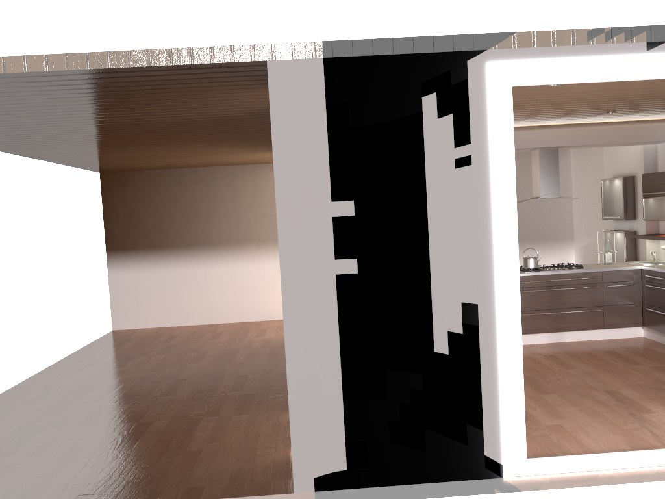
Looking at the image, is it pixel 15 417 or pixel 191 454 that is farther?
pixel 15 417

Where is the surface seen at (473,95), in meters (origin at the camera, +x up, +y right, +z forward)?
(0.95, 0.87, 3.55)

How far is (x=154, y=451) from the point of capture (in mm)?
4468

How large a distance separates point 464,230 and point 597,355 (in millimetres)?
3837

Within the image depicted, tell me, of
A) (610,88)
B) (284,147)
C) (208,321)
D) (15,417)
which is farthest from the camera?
(208,321)

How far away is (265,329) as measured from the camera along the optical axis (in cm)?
923

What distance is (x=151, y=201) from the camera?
9.81m

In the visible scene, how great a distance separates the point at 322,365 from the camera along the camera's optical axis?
3.61 metres

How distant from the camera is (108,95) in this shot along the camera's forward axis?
416 cm

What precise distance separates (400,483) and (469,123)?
91.1 inches

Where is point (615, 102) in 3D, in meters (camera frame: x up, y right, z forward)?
(1.46, 2.82, 5.75)

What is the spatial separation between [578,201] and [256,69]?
776 cm

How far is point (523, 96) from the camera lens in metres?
5.13

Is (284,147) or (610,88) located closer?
(284,147)

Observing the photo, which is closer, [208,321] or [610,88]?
[610,88]

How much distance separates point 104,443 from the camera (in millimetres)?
4689

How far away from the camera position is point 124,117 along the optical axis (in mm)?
5017

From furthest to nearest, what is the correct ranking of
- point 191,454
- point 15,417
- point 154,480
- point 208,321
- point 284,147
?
1. point 208,321
2. point 15,417
3. point 191,454
4. point 154,480
5. point 284,147

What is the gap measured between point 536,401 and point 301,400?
99.2 inches

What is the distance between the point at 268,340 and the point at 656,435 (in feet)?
17.2

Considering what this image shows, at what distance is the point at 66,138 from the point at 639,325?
699cm

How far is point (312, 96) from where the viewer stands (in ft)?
11.5

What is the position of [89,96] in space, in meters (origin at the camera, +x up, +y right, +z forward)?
(1.11, -1.76, 4.16)
